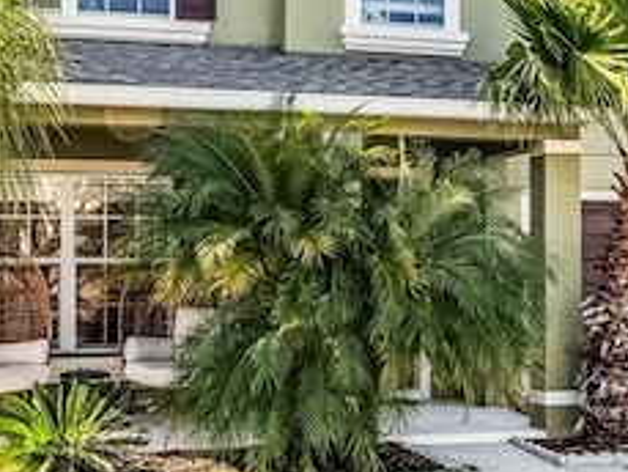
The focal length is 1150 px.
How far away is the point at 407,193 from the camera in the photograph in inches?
326

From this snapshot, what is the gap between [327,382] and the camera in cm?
805

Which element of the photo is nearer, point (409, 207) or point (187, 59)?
point (409, 207)

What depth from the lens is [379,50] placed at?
37.6ft

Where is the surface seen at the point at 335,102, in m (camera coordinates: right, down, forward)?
(0.18, -1.09, 9.38)

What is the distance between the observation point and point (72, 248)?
11.5 metres

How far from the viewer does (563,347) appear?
10136 mm

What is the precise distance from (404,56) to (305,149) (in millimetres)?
3603

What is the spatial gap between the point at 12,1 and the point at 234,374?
2840mm

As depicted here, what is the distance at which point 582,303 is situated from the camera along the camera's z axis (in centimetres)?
1026

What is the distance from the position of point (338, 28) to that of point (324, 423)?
4845 millimetres

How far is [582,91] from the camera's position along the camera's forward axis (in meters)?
9.03

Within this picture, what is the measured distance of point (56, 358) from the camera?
1136 cm

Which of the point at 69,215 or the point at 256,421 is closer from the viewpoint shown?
the point at 256,421

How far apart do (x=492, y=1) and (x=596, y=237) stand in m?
3.22

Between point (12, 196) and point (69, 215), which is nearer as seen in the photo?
point (12, 196)

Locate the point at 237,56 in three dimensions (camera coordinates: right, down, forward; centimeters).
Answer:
(-72, -171, 1101)

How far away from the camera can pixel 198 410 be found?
8.13 m

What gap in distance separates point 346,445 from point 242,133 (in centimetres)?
234

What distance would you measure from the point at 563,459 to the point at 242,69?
4375 millimetres

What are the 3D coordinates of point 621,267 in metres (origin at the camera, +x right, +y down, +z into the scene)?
(2.58, 0.27, 9.53)
